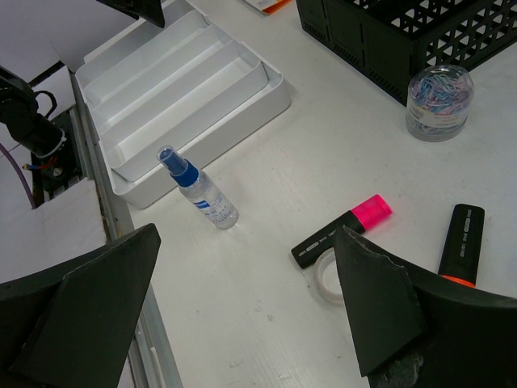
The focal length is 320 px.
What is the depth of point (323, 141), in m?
0.389
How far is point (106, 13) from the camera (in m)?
0.746
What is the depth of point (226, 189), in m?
0.404
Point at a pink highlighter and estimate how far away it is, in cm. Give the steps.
Pixel: (374, 210)
Edge pixels: (295, 258), (386, 203)
Size in the image = √((386 - 295)² + (258 - 203)²) = 106 px
Physical size ≈ 10.4 cm
Distance = focal length · physical size / size in the image = 320 · 10.4 / 106 = 31.4 cm
